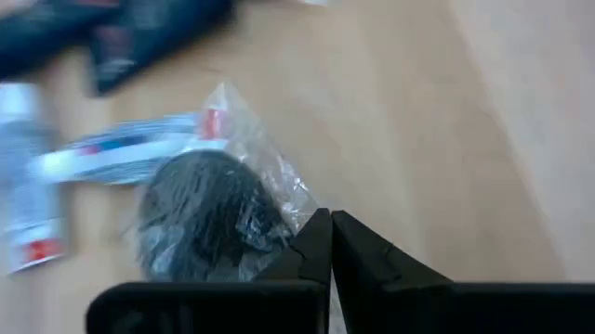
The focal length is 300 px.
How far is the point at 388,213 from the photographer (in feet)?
0.433

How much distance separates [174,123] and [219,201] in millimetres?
49

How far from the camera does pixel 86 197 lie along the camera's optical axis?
0.530 ft

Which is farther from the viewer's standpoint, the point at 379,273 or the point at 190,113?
the point at 190,113

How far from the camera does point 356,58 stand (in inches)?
6.13

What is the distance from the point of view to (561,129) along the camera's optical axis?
12.9 cm

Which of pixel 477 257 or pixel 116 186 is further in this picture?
pixel 116 186

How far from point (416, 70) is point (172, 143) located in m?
0.128

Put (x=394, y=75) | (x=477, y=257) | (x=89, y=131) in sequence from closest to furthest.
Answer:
(x=477, y=257), (x=394, y=75), (x=89, y=131)

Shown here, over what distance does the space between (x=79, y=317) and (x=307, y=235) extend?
13.6cm

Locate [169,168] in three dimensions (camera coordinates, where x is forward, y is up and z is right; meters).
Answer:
(0.150, 0.000, -0.064)

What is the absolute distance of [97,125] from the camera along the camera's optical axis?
0.174 meters

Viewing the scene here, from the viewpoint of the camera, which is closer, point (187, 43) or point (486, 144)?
point (486, 144)

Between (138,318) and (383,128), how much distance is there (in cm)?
12.9

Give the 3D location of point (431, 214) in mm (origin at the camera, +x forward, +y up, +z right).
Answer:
(129, -20, 57)

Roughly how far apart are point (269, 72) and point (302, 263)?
0.123 metres

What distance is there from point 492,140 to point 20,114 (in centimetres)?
24.0

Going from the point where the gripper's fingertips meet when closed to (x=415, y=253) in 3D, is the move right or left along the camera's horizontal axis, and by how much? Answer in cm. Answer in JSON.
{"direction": "right", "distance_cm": 3.9}

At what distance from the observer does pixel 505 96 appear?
0.137 metres

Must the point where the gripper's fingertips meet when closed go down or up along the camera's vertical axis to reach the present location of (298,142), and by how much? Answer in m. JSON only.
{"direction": "up", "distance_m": 0.032}

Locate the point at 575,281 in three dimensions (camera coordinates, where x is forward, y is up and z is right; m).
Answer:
(0.114, -0.043, 0.106)

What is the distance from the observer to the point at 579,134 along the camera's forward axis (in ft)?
0.418

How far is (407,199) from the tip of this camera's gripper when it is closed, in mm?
44

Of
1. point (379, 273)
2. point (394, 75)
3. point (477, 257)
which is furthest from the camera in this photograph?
point (394, 75)

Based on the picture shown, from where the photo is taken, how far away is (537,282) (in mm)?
116

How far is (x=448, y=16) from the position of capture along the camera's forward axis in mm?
153

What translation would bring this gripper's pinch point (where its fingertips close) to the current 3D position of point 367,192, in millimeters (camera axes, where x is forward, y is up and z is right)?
(27, 8, 21)
